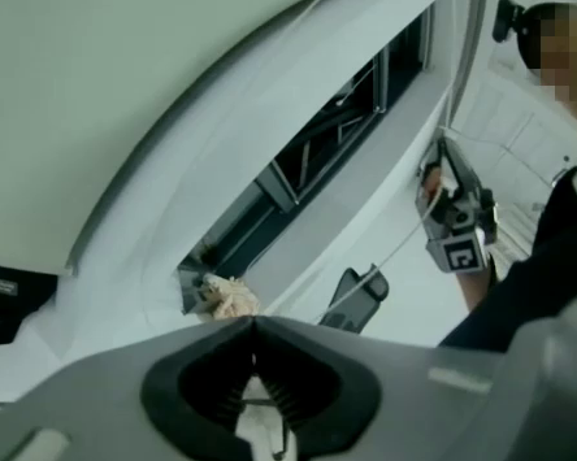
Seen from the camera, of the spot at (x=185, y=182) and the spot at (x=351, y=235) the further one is the spot at (x=351, y=235).
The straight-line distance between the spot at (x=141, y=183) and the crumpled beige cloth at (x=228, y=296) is 648 millimeters.
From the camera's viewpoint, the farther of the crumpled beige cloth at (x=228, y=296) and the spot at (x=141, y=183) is the crumpled beige cloth at (x=228, y=296).
